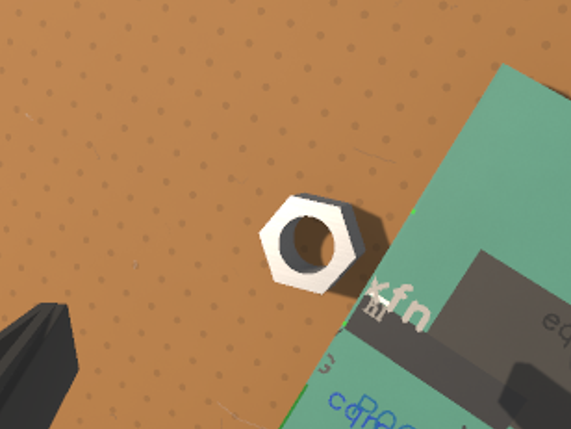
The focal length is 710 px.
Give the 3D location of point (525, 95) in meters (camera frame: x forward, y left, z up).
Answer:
(0.173, -0.060, 0.029)

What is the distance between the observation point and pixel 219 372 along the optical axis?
0.230 meters

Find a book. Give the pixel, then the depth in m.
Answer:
[510,416], 0.181 m

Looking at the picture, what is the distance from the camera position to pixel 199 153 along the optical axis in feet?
0.737

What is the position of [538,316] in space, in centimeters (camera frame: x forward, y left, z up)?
(17.7, -6.5, -2.6)

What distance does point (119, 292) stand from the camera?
23.9 cm

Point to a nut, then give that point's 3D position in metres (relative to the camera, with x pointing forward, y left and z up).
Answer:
(288, 253), at (0.210, -0.001, -0.012)

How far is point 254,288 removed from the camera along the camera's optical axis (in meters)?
0.223

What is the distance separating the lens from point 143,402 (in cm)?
24.0

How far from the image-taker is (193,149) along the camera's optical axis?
22.5 centimetres

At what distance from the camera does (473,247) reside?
181mm

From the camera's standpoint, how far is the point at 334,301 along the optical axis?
0.215 m
